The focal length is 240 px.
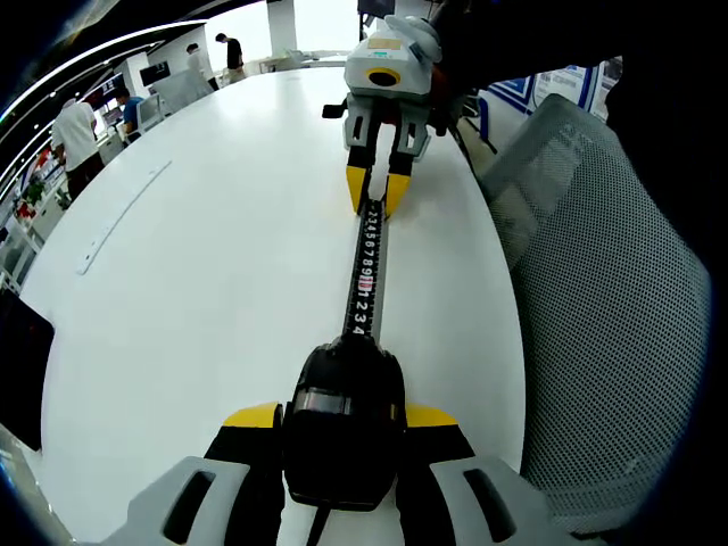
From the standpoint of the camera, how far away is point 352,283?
198 millimetres

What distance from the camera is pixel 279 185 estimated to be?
27.9 centimetres

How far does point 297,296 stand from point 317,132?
337 mm

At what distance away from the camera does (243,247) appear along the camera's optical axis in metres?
0.227

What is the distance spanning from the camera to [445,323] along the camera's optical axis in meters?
0.180

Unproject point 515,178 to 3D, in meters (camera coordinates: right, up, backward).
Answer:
(0.228, 0.151, -0.251)

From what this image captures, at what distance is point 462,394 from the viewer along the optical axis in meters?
0.150

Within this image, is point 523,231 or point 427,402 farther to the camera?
point 523,231

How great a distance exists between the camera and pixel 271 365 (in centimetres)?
16.6

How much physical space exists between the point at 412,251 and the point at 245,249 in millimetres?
164

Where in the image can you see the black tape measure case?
(345, 421)

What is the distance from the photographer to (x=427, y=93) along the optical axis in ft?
0.511

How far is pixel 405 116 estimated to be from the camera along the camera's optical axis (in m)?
0.187

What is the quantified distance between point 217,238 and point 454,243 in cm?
25.3

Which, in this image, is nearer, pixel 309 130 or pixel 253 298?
pixel 253 298

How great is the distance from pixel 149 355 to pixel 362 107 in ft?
1.065

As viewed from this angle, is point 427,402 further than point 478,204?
No

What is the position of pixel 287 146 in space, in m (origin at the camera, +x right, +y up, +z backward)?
(-0.108, 0.237, -0.345)
